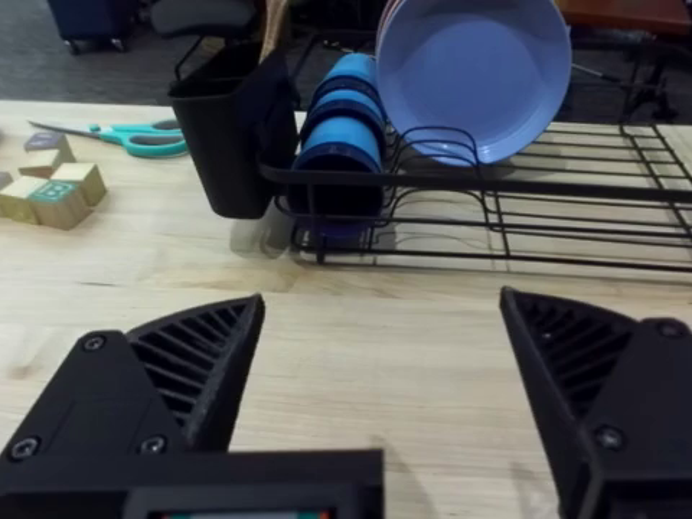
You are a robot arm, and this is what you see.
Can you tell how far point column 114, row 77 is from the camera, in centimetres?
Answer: 295.3cm
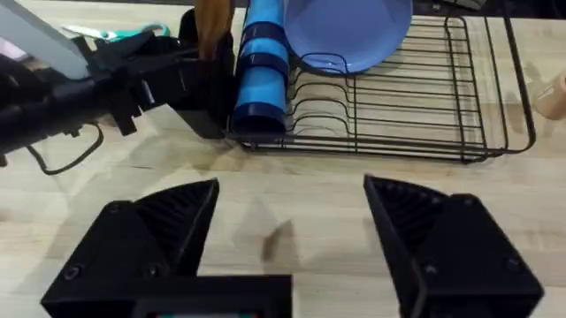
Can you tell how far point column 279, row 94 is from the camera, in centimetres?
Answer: 43.5cm
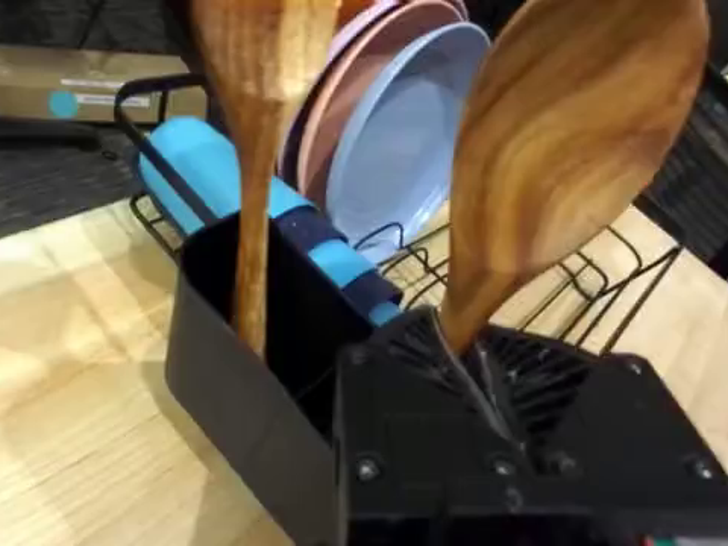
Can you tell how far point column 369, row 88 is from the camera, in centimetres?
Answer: 31.3cm
